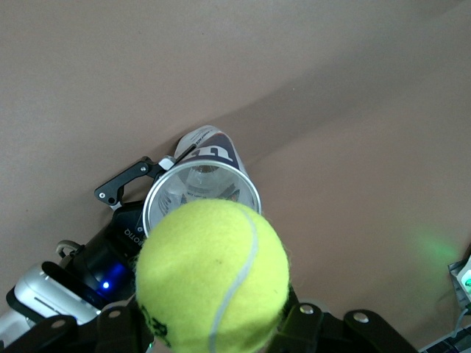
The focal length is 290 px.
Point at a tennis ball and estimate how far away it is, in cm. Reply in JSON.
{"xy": [213, 271], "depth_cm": 10.1}
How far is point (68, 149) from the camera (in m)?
0.35
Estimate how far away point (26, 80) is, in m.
0.32
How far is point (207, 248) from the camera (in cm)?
10.5
